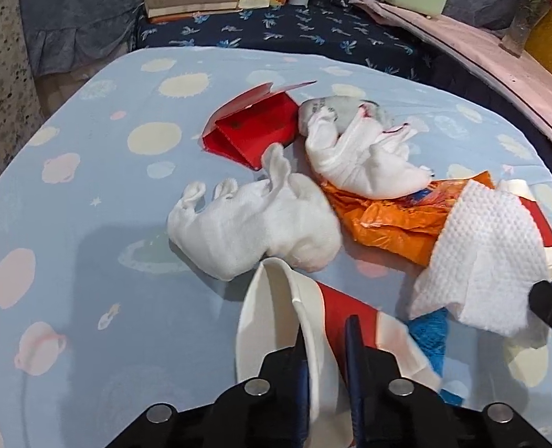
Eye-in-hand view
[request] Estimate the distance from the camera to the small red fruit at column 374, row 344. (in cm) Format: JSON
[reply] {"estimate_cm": null}
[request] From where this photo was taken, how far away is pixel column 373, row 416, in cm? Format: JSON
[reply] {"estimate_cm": 6.5}
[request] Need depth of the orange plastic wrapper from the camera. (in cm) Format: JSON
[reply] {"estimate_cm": 20.2}
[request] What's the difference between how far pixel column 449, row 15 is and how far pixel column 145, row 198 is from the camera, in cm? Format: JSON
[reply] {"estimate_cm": 68.4}
